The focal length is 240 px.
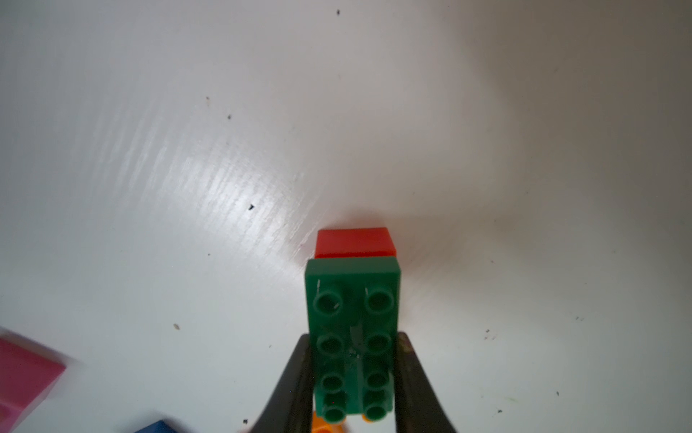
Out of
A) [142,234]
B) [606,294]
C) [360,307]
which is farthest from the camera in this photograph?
[606,294]

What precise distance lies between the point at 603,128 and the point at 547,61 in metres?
0.043

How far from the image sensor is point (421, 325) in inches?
5.45

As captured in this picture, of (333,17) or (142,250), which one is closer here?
(333,17)

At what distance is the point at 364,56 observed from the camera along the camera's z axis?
3.56 inches

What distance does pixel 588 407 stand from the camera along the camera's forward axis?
0.181 meters

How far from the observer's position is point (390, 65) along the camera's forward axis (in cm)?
9.2

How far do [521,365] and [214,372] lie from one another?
18.9cm

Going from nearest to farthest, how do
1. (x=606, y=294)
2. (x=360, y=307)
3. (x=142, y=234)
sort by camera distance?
(x=360, y=307)
(x=142, y=234)
(x=606, y=294)

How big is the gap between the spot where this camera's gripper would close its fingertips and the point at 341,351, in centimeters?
1.2

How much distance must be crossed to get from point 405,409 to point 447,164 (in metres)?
0.087

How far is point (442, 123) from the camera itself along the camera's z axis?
0.102m

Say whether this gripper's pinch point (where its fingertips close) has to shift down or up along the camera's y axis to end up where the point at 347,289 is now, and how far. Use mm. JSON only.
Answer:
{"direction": "up", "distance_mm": 27}

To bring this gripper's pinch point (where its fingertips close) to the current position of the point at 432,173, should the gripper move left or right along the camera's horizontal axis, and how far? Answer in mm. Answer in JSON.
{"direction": "right", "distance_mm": 37}

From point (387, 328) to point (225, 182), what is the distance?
0.083 metres

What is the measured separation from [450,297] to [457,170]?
0.217ft

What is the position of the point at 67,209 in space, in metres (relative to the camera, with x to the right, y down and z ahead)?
(-0.114, -0.001, 0.097)

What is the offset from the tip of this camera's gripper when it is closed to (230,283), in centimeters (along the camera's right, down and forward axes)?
(-5.8, -1.9, 2.2)

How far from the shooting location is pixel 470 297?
0.135 m

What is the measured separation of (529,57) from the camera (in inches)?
3.82

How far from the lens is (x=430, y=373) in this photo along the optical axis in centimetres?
15.3

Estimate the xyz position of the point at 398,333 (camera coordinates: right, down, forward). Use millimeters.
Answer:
(18, 42, 91)

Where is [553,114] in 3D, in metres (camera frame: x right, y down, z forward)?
(0.089, -0.040, 0.105)

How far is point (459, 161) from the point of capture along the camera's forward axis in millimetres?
108

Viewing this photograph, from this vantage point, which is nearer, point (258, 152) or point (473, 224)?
point (258, 152)

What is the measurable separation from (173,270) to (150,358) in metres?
0.054
